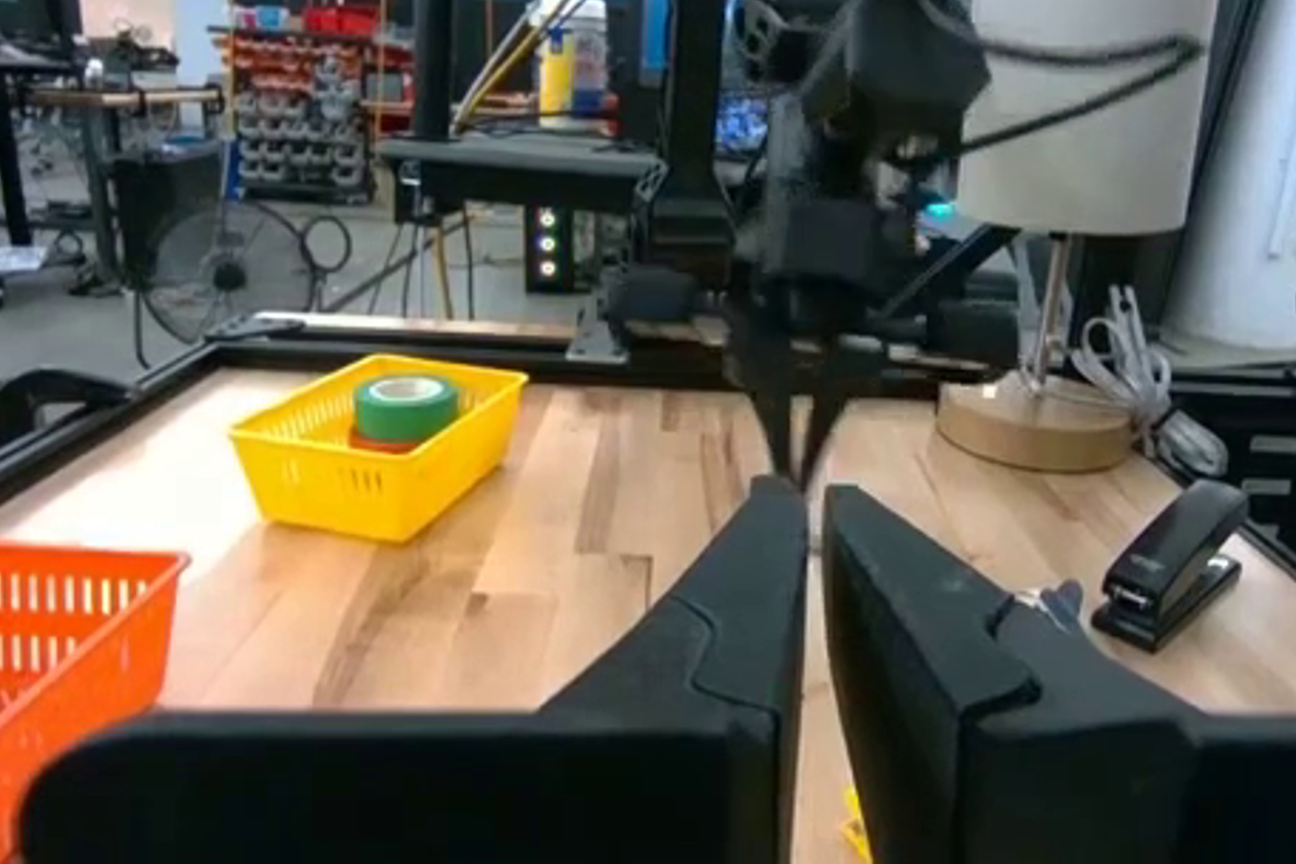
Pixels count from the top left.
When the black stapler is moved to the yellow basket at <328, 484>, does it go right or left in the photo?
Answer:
Left
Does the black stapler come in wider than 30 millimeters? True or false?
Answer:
True
